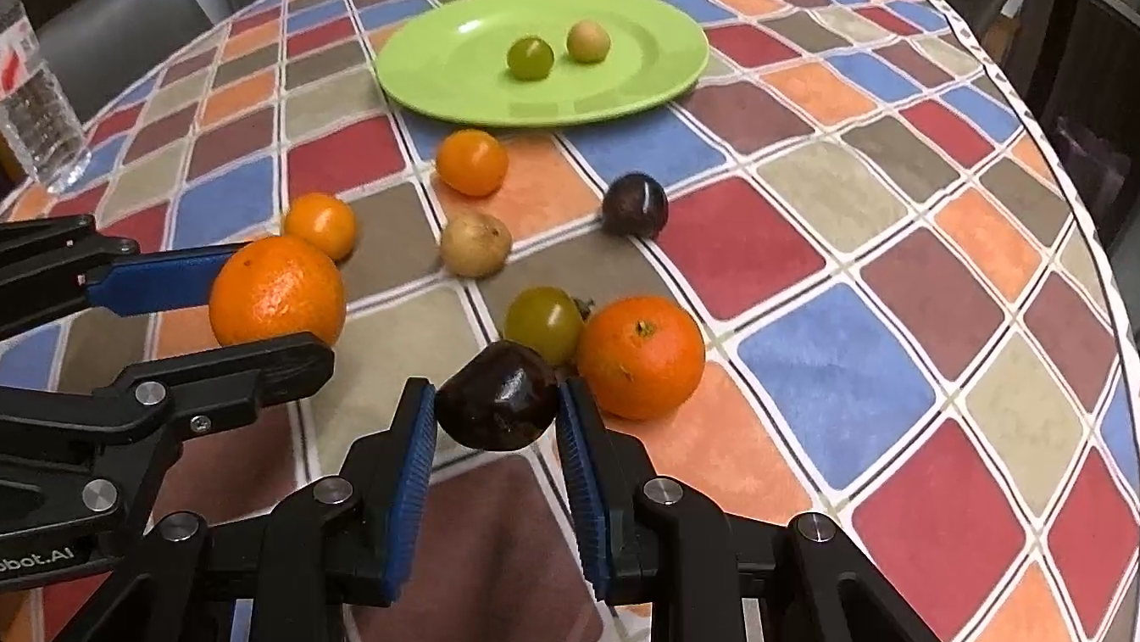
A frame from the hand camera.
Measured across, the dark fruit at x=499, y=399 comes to 2.8 cm.
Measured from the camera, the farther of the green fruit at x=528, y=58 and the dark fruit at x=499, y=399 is the green fruit.
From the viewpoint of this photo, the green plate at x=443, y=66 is 34.0 cm away.
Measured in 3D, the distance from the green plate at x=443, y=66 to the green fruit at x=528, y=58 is 6.7 cm.
